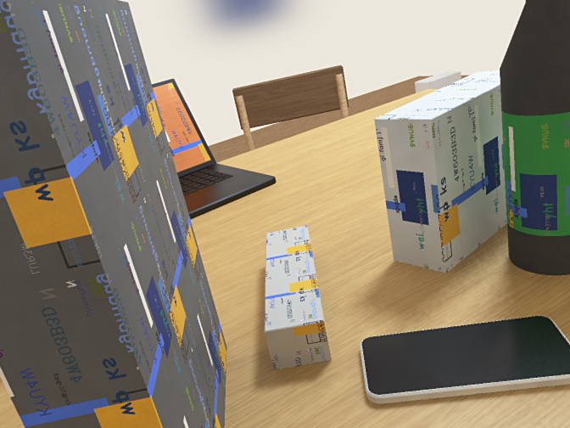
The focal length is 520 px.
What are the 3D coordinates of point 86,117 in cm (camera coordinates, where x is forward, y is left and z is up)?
(22.4, 8.7, 4.2)

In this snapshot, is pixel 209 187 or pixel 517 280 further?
pixel 209 187

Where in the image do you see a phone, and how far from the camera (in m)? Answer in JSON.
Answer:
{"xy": [469, 360], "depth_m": 0.389}

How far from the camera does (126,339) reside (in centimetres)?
21.6

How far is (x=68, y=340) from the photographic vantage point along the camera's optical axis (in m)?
0.21

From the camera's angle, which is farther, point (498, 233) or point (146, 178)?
point (498, 233)

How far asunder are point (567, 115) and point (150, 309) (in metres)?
0.36

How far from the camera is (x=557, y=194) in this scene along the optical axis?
0.45 m

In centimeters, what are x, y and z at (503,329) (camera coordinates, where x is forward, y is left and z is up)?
(41.5, -17.1, -9.0)

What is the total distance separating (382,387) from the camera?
37.9 cm

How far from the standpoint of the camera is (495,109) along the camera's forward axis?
54.0cm

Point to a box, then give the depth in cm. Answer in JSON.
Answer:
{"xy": [444, 171], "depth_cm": 49.3}

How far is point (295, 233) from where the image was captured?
0.59m

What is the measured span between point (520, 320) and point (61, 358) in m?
0.35

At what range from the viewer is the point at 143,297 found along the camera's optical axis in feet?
0.82

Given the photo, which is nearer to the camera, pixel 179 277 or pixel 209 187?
pixel 179 277

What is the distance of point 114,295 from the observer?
0.691ft

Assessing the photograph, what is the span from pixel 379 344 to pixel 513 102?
9.18 inches

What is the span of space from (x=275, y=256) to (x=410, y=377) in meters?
0.20
